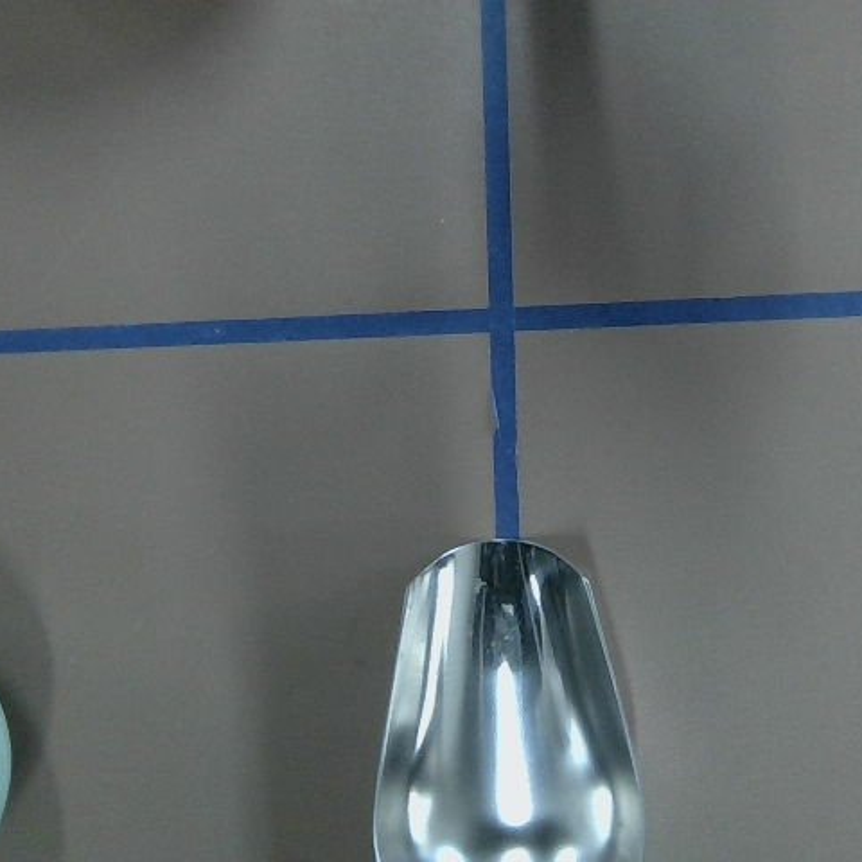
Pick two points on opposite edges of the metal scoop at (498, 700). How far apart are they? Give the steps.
Physical span: about 9.0 cm
Endpoints: (390, 700), (620, 700)
Span in pixels = 620 - 390 = 230 px
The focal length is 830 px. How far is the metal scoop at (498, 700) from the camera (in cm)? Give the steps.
Depth = focal length * physical span / span in pixels = 830 * 9.0 / 230 = 32.5 cm
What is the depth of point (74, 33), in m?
0.354
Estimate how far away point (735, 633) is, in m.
0.336
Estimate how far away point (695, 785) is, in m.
0.338
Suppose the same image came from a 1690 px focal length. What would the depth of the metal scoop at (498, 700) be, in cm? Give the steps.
Depth = focal length * physical span / span in pixels = 1690 * 9.0 / 230 = 66.1 cm
